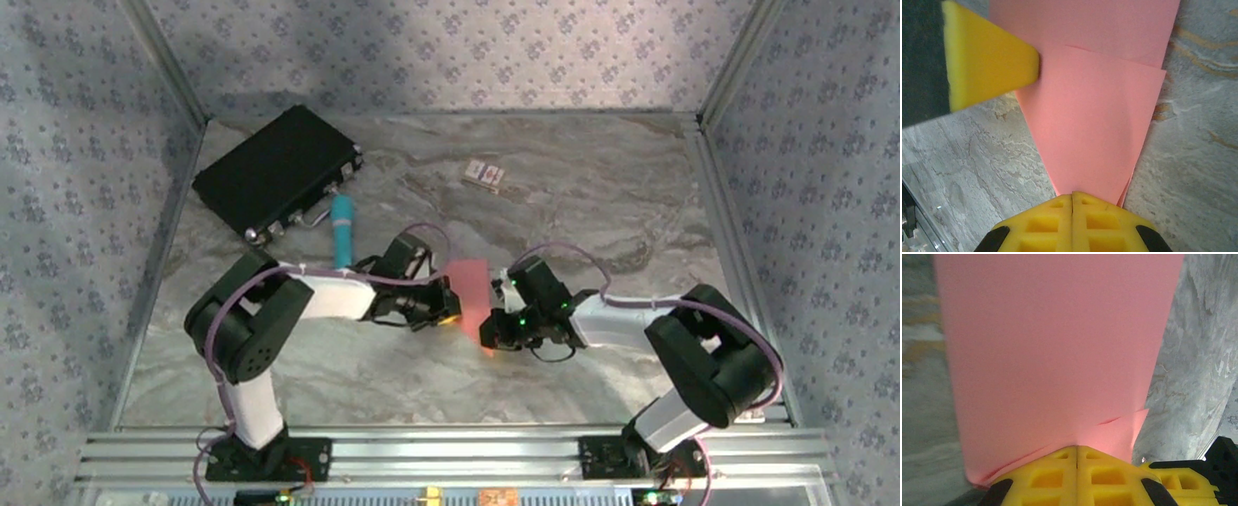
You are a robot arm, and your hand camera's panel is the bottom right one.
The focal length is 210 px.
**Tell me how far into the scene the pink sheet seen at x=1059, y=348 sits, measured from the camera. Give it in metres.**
about 0.069 m

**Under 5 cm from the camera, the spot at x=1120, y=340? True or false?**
false

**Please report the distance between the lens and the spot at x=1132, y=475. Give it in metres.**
about 0.064 m

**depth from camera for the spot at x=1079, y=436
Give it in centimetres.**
about 9.3 cm

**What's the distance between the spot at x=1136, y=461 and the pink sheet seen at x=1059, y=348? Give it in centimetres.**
about 12.8 cm

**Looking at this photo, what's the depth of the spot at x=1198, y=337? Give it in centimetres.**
about 17.1 cm

